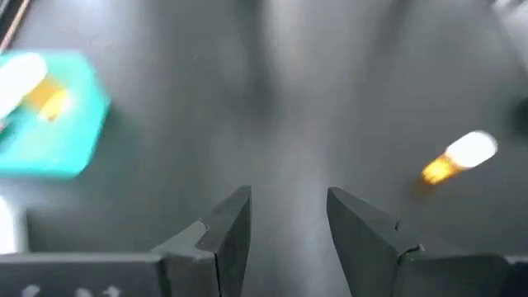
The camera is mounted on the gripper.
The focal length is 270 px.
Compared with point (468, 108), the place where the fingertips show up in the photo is lower.
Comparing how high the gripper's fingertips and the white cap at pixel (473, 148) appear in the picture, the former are lower.
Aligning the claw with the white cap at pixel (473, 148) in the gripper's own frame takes 0.180 m right and 0.026 m down.
